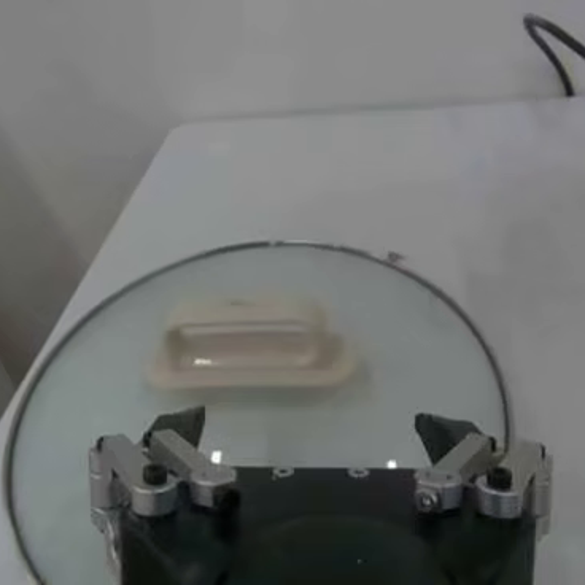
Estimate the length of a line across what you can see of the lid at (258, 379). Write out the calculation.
True size ≈ 28.5 cm
Edge pixels: (7, 472), (455, 307)
Apparent size = √((455 - 7)² + (472 - 307)²) = 477 px
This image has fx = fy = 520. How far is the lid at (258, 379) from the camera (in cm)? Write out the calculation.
Depth = focal length × true size / apparent size = 520 × 28.5 / 477 = 31.1 cm
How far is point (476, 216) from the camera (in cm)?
42.2
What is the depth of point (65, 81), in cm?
59.4
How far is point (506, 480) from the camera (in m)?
0.15
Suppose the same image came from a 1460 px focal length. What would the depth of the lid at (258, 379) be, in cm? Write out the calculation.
Depth = focal length × true size / apparent size = 1460 × 28.5 / 477 = 87.2 cm
